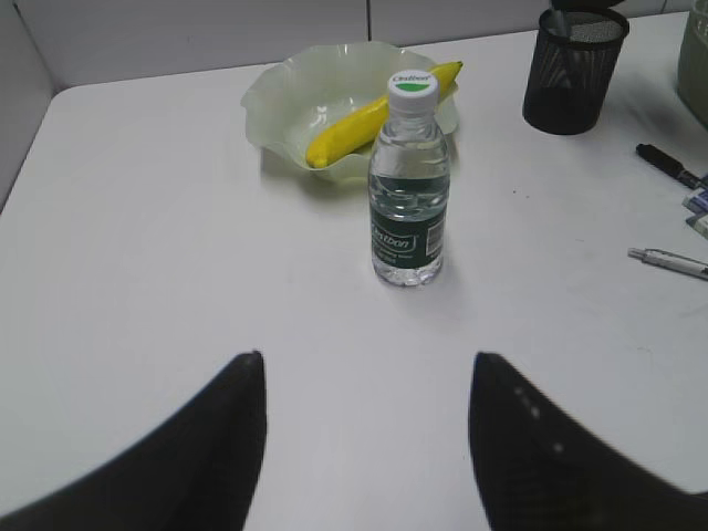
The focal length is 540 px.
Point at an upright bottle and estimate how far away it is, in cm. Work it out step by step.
Pixel: (408, 183)
Edge pixels: (368, 177), (449, 177)
Size in pixels = 449 - 368 = 81 px
Real size ≈ 5.5 cm
Distance = focal length · real size / size in pixels = 540 · 5.5 / 81 = 36.7 cm
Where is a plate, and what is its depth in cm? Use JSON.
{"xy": [282, 93], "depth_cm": 58.6}
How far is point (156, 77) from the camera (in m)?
0.691
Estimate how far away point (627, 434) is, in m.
0.350
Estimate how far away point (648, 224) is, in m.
0.476
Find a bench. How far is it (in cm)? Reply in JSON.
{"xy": [167, 254], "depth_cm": 47.8}
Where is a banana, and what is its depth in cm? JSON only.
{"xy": [360, 123], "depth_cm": 53.7}
